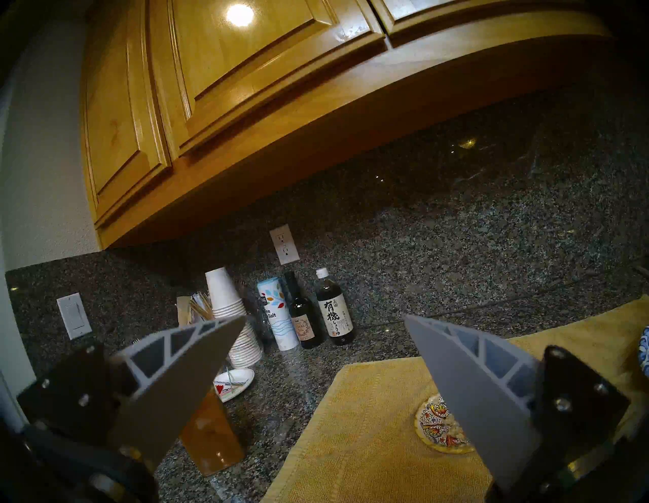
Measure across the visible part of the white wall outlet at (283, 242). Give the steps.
Real size ≈ 11.0 cm
Edges: (278, 227), (290, 261)
Size in pixels = √((290 − 278)² + (261 − 227)²) = 36 px
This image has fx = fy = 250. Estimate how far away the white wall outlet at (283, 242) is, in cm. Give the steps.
Distance = focal length × real size / size in pixels = 250 × 11.0 / 36 = 76.4 cm
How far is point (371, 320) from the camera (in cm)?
68.3
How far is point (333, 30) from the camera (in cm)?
30.5
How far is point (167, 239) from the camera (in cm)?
84.8
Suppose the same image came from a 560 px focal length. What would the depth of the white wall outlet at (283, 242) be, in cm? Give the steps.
Distance = focal length × real size / size in pixels = 560 × 11.0 / 36 = 171.1 cm
